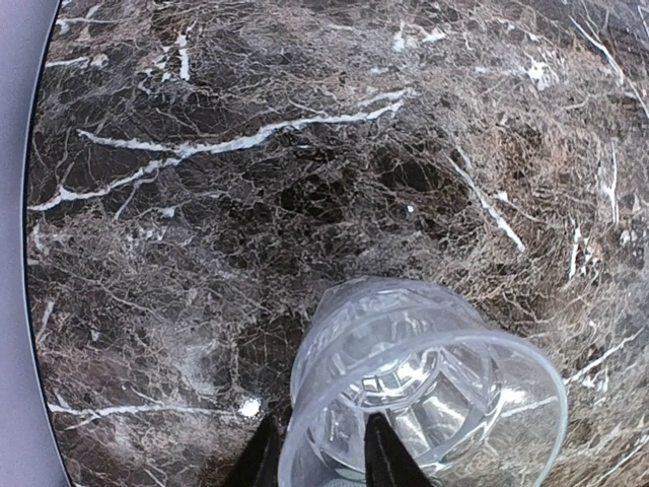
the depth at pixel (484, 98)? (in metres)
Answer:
0.212 m.
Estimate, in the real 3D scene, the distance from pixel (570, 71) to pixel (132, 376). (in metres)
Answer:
0.418 m.
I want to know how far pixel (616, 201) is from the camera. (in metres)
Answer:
0.219 m.
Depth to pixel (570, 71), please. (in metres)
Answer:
0.214 m.
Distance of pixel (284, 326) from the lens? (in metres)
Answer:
0.211 m.
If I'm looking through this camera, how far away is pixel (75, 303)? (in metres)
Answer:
0.206 m.
